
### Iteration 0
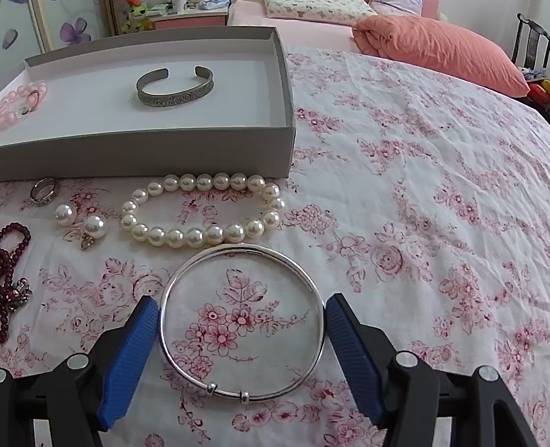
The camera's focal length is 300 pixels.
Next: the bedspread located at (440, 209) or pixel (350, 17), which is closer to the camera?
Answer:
the bedspread located at (440, 209)

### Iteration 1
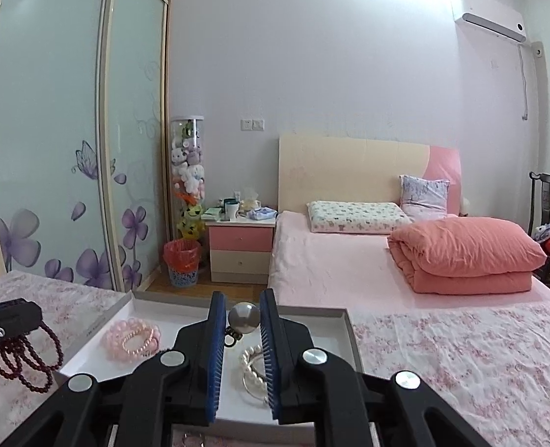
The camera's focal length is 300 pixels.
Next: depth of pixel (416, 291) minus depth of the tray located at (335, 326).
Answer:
28.8 inches
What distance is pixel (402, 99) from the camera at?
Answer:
81.8 inches

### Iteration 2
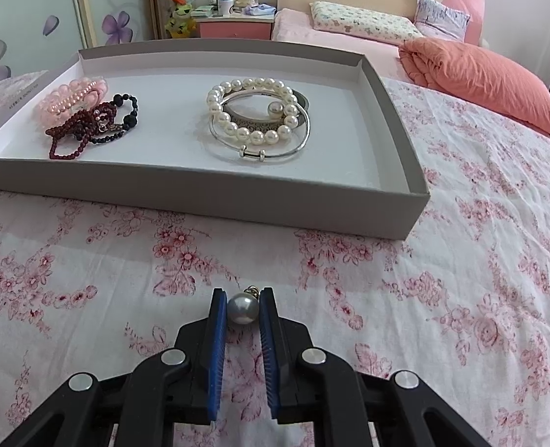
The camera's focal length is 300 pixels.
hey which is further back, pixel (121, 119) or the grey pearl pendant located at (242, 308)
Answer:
pixel (121, 119)
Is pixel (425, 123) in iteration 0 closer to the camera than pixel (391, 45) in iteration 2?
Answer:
yes
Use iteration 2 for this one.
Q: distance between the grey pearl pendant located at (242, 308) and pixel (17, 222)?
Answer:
6.2 inches
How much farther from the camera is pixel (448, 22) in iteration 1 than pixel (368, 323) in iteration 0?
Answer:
68.5 inches
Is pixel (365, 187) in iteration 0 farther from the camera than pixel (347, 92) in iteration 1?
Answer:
no
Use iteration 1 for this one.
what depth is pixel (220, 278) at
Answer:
82.9 inches
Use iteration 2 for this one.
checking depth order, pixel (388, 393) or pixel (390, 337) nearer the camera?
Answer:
pixel (388, 393)
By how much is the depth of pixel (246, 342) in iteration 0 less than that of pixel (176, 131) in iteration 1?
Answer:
77.4 inches
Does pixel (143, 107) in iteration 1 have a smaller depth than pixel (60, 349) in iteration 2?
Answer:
no
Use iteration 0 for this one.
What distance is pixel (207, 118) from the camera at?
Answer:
8.1 inches
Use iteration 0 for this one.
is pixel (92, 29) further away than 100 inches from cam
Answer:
no
